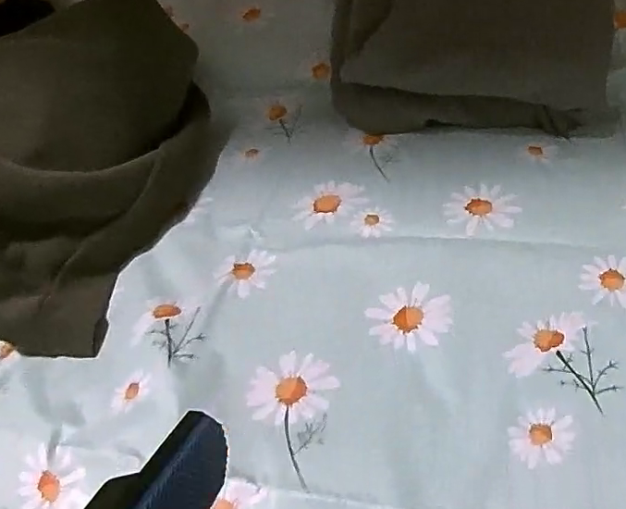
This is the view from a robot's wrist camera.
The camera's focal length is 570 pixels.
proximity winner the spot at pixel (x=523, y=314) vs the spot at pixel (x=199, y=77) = the spot at pixel (x=523, y=314)
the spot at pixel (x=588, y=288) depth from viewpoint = 41.2 cm
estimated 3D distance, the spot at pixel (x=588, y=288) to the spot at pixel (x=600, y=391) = 9.7 cm
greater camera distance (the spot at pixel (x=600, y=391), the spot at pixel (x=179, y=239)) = the spot at pixel (x=179, y=239)
